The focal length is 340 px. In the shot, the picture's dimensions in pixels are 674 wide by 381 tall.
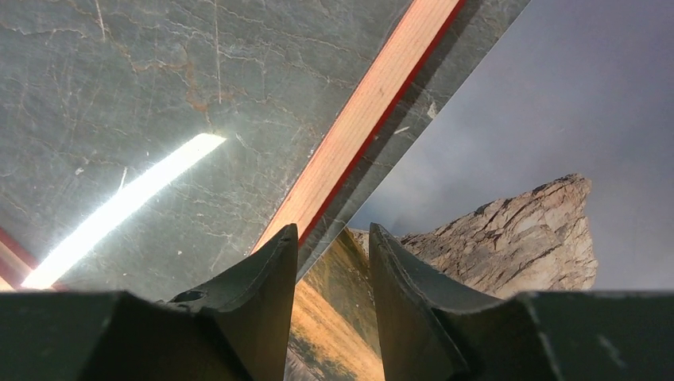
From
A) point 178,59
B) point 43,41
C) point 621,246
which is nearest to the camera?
point 621,246

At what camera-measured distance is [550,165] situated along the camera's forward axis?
0.16m

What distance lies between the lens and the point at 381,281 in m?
0.10

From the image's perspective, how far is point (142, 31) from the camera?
0.666 feet

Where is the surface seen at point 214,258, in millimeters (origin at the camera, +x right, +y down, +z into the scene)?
(-70, 39, 200)

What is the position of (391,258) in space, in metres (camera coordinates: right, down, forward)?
(0.017, 0.020, 0.101)

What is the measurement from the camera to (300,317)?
18.4cm

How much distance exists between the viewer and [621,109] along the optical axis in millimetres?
149

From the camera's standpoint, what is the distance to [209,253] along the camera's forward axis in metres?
0.20

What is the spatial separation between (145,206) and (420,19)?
18.7 cm

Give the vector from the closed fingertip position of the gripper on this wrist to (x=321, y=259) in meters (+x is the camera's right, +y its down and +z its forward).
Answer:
(-0.006, 0.019, 0.031)

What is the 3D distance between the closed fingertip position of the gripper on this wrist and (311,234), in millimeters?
38

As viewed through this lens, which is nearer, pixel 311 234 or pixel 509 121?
pixel 509 121

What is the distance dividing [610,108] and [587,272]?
73 mm

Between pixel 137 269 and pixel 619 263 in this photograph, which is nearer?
pixel 619 263

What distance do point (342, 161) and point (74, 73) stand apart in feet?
0.61

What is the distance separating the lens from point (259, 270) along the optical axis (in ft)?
0.30

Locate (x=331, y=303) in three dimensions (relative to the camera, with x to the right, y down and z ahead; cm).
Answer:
(-0.2, 5.8, 17.9)

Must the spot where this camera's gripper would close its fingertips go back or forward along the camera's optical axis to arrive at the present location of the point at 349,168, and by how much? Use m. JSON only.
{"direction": "forward", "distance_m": 0.026}

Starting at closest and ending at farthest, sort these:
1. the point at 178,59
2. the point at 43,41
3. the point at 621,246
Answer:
the point at 621,246
the point at 178,59
the point at 43,41

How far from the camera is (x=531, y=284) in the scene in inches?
6.10

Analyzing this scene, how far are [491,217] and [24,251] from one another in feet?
0.97

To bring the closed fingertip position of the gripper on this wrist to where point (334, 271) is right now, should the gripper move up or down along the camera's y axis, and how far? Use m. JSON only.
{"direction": "down", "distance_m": 0.024}

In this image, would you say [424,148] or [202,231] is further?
[202,231]

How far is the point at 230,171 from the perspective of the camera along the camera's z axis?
195mm

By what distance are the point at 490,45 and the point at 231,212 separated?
15.9cm

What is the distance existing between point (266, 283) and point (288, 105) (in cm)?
12.3
